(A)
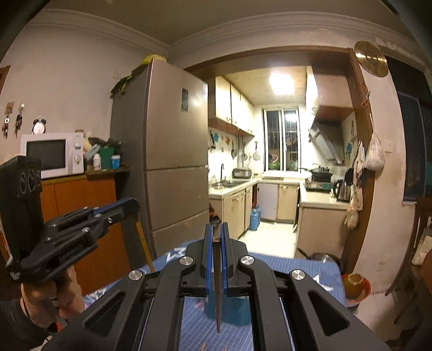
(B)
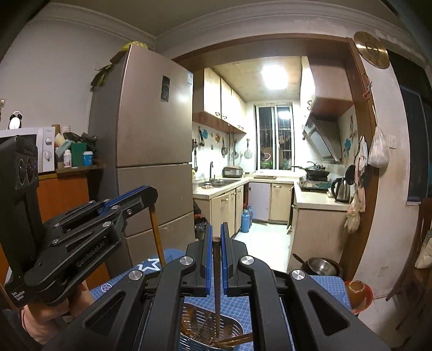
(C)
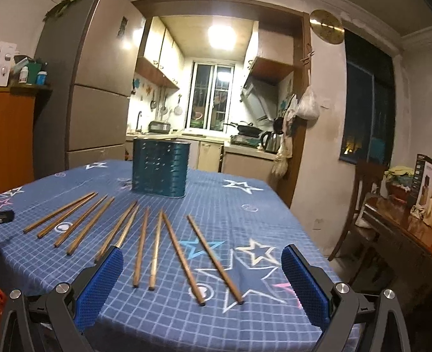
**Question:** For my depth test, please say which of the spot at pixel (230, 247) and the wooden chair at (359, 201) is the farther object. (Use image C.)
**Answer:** The wooden chair at (359, 201).

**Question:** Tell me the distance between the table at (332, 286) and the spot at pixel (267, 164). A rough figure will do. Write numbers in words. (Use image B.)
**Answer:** Three hundred two centimetres.

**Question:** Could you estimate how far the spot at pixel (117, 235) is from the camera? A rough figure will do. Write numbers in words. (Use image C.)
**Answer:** Twenty-seven centimetres.

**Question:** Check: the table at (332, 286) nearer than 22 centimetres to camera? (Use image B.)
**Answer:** No.

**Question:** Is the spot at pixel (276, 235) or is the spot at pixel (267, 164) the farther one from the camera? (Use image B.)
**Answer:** The spot at pixel (267, 164).

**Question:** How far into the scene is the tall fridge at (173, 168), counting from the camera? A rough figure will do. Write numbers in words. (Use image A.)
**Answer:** Ninety-nine centimetres.

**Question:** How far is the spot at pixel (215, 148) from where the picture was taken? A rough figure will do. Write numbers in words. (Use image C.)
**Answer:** Three hundred ten centimetres.

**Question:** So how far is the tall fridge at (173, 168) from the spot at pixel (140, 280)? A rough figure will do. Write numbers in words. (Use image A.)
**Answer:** Ninety-six centimetres.

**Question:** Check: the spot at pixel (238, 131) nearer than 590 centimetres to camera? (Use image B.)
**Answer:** Yes.

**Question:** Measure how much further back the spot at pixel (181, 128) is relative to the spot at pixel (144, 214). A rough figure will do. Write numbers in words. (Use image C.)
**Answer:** Three hundred sixteen centimetres.

